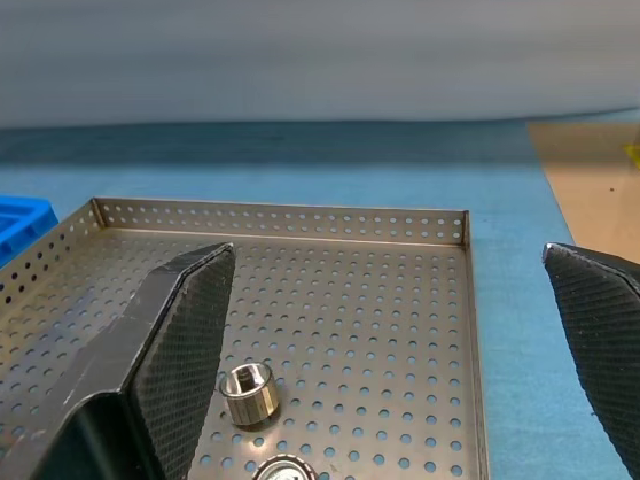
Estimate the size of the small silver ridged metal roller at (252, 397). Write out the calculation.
Real size ≈ 3.6 cm
Edges: (239, 365), (262, 421)
Size in the image = √((262 − 239)² + (421 − 365)²) = 61 px
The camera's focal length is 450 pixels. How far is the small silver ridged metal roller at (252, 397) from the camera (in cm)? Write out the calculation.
Distance from the camera = focal length × real size / size in the image = 450 × 3.6 / 61 = 26.6 cm
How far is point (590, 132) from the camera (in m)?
0.587
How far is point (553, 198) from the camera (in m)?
0.465
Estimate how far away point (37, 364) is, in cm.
34.1
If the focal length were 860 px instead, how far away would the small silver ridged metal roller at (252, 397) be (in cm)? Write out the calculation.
Distance from the camera = focal length × real size / size in the image = 860 × 3.6 / 61 = 50.8 cm
